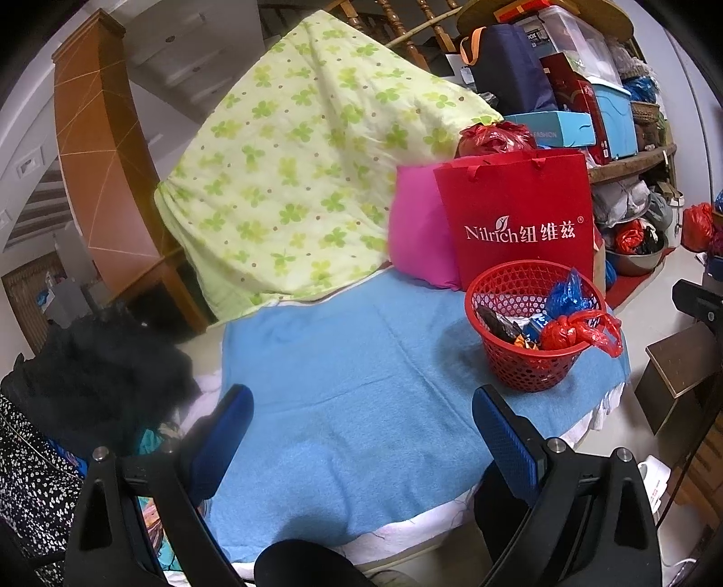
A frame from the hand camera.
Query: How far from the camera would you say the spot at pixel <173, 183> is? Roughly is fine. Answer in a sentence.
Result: The estimated depth of the spot at pixel <173, 183> from the camera is 40 in.
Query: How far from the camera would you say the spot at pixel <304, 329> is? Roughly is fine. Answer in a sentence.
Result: The estimated depth of the spot at pixel <304, 329> from the camera is 35 in.
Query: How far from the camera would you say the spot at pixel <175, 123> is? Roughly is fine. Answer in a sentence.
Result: The estimated depth of the spot at pixel <175, 123> from the camera is 103 in.
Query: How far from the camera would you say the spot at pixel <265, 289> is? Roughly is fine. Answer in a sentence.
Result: The estimated depth of the spot at pixel <265, 289> from the camera is 45 in.
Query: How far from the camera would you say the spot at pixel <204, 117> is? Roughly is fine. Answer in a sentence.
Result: The estimated depth of the spot at pixel <204, 117> from the camera is 112 in.
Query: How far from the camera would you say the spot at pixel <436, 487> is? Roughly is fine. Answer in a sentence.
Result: The estimated depth of the spot at pixel <436, 487> from the camera is 13 in.
